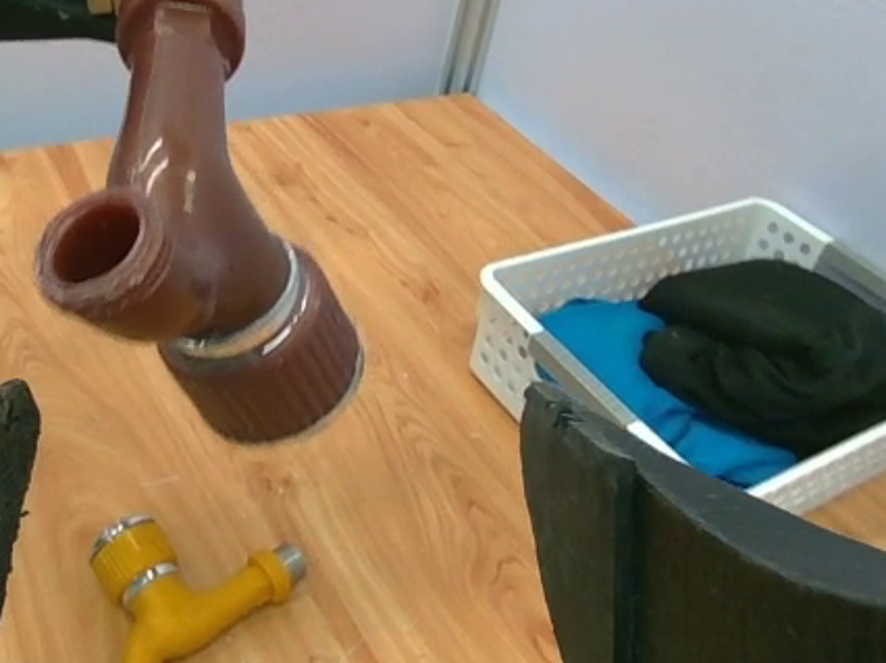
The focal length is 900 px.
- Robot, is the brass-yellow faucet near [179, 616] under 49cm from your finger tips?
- yes
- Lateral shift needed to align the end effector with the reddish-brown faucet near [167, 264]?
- left 15mm
